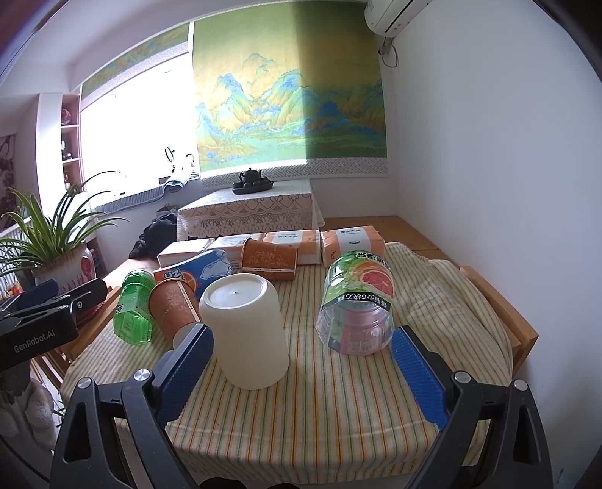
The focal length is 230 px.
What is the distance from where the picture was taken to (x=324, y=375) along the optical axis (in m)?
0.210

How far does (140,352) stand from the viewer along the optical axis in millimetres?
235

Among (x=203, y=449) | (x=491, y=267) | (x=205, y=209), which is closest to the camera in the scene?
(x=203, y=449)

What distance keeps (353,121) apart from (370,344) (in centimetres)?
173.9

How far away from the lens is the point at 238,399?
0.605 ft

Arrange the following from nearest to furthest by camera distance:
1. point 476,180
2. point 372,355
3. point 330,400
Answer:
point 330,400, point 372,355, point 476,180

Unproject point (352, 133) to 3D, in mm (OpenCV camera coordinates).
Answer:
(391, -850, 1612)

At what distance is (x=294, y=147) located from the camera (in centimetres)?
166.1

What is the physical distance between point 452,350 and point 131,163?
10.044 feet

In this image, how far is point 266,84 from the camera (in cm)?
146.1

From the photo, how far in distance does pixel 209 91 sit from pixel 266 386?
1986mm

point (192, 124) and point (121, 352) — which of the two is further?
point (192, 124)

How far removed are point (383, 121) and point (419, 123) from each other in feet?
1.324

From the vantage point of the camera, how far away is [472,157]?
79.9 cm

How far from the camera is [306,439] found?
0.143 meters

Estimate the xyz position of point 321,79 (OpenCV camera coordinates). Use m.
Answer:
(0.151, -1.253, 1.446)

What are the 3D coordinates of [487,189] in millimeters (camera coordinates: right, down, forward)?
(786, -252, 741)

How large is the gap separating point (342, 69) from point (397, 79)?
418mm

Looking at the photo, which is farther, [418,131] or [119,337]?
[418,131]

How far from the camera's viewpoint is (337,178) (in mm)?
1749

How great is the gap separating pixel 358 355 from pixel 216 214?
3.480 feet

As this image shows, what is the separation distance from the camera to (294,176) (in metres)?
1.742

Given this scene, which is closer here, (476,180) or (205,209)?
(476,180)
